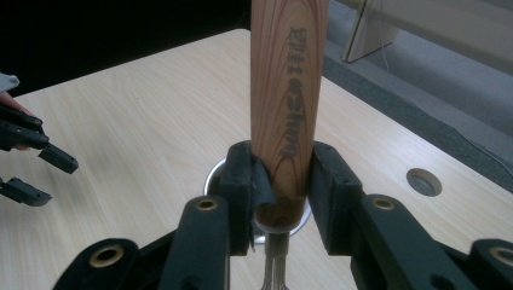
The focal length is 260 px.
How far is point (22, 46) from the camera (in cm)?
95.0
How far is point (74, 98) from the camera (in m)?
0.46
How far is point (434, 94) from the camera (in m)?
1.51
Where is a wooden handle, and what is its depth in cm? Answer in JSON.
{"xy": [289, 21], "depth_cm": 7.5}
